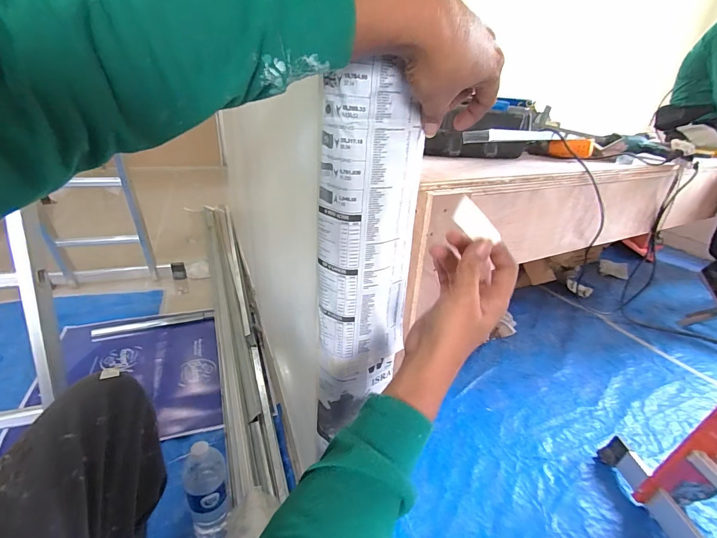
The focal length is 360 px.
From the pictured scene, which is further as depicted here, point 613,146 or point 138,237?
point 138,237

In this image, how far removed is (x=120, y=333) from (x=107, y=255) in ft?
1.504

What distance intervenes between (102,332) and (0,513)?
3.592 feet

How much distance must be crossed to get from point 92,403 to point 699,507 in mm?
1322

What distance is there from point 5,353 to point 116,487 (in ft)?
3.561

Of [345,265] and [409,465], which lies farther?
[345,265]

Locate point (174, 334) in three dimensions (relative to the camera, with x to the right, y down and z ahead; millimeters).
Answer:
(-710, 254, 1391)

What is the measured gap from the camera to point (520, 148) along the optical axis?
3.477 feet

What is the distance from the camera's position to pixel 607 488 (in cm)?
91.5

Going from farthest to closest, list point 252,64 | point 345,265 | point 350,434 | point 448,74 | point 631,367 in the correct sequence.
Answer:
point 631,367
point 345,265
point 350,434
point 448,74
point 252,64

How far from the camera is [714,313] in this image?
164.3 centimetres

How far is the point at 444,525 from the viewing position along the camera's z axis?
812mm

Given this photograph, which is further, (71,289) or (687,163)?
(71,289)

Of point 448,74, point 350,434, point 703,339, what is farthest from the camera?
point 703,339

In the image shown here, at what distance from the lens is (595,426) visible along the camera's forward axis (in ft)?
3.579

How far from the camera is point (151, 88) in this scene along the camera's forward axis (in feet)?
0.720

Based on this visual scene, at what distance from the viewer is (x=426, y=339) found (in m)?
0.335

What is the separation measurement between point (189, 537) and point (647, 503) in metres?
1.065

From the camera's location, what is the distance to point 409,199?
1.292ft

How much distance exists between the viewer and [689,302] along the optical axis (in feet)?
5.840

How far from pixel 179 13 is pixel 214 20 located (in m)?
0.018

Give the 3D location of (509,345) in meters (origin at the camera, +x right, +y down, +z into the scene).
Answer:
(0.600, 0.305, 1.428)

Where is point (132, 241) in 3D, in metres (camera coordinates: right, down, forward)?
(-1.020, -0.122, 1.626)
